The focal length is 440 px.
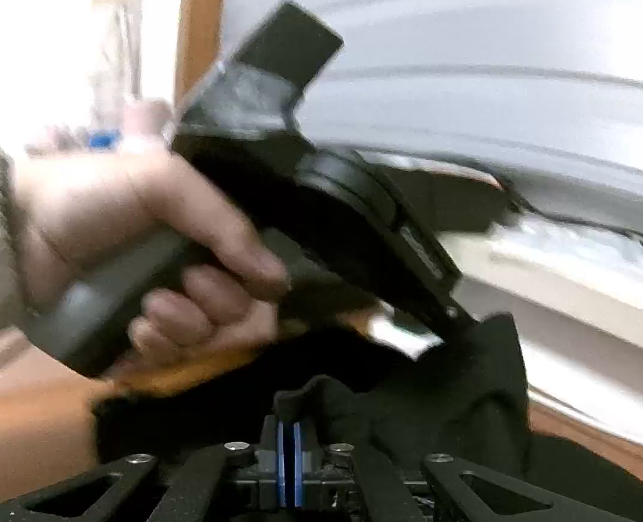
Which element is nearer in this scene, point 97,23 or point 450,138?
point 450,138

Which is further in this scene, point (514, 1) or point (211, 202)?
point (514, 1)

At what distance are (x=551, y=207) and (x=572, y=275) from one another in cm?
14.1

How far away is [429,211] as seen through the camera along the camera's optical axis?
14.91 inches

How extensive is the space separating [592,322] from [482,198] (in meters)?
0.15

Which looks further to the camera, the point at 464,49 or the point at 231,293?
the point at 464,49

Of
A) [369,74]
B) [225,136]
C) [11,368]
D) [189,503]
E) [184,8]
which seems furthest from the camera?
[184,8]

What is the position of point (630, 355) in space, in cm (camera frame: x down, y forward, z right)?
(6.8, 29.4, 25.3)

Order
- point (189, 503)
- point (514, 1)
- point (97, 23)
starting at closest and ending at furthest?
point (189, 503), point (514, 1), point (97, 23)

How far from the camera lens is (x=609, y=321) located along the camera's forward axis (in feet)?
0.90

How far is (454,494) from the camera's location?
0.07m

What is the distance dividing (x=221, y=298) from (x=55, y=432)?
18.5 cm

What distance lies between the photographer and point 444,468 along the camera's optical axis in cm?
8.0

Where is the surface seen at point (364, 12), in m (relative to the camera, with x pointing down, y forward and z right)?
(-0.364, 0.581, 0.067)

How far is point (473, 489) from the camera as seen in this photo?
75 mm

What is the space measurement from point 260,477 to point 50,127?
145.7cm

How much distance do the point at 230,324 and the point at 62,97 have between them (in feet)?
4.72

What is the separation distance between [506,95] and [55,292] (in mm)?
450

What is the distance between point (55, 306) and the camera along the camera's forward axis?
0.16 m

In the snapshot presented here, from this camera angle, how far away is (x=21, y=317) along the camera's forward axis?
6.29 inches

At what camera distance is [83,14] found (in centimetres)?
117.1

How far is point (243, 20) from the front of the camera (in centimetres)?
85.3

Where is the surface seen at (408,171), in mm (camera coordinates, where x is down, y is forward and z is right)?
(-82, 393, 79)
